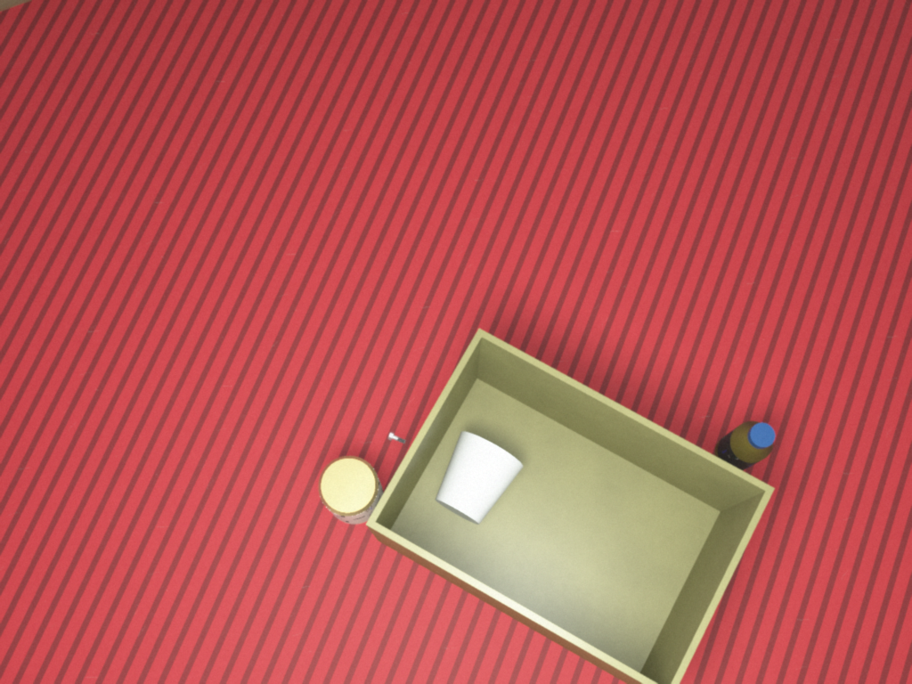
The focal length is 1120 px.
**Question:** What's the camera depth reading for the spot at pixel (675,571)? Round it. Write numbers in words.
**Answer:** One hundred forty-five centimetres.

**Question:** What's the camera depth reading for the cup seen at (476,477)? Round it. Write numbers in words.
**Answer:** One hundred thirty-nine centimetres.

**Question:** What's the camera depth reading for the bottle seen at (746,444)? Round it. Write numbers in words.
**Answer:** One hundred thirty-seven centimetres.

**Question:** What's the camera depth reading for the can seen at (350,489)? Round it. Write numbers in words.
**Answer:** One hundred thirty-seven centimetres.

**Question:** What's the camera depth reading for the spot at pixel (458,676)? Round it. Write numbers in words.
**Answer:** One hundred forty-two centimetres.

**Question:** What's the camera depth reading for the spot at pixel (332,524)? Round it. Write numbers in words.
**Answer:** One hundred forty-six centimetres.

